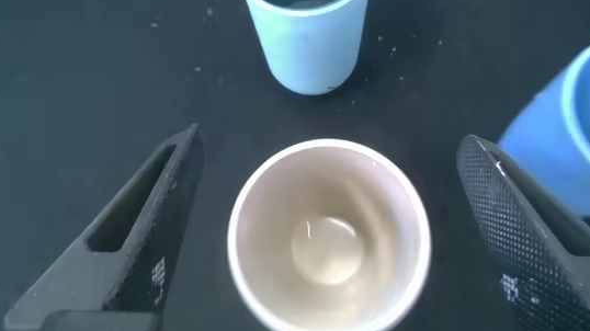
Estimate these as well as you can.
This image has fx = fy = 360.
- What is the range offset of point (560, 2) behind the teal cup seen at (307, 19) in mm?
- 102 millimetres
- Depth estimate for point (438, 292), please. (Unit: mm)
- 224 millimetres
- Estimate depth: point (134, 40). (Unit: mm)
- 284 millimetres
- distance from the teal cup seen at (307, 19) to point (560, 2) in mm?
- 238 millimetres
